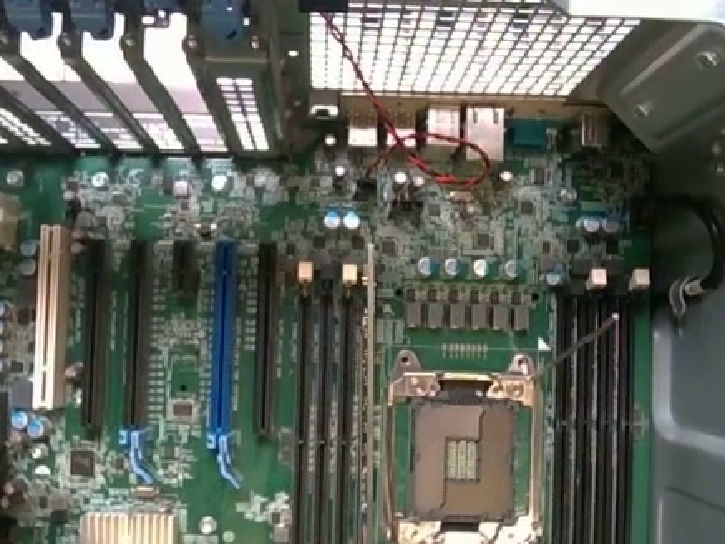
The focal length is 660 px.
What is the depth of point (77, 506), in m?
0.314
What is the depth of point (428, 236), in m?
0.319
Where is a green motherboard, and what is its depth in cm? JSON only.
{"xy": [324, 357], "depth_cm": 31.5}
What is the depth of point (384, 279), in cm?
31.8
